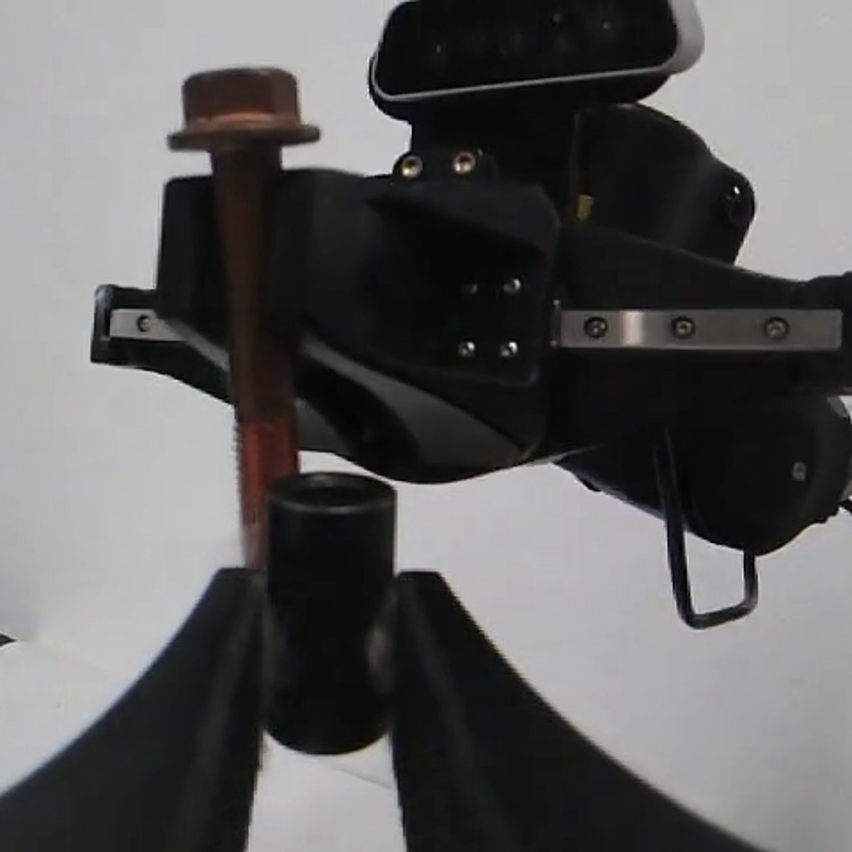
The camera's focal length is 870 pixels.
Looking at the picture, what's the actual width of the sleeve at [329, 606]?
The sleeve at [329, 606] is roughly 1.4 centimeters across.
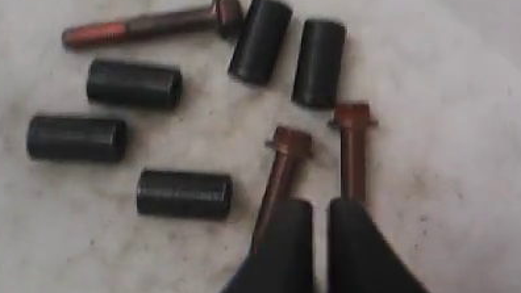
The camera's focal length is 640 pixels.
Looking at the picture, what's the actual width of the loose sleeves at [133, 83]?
The loose sleeves at [133, 83] is roughly 1.8 centimeters across.
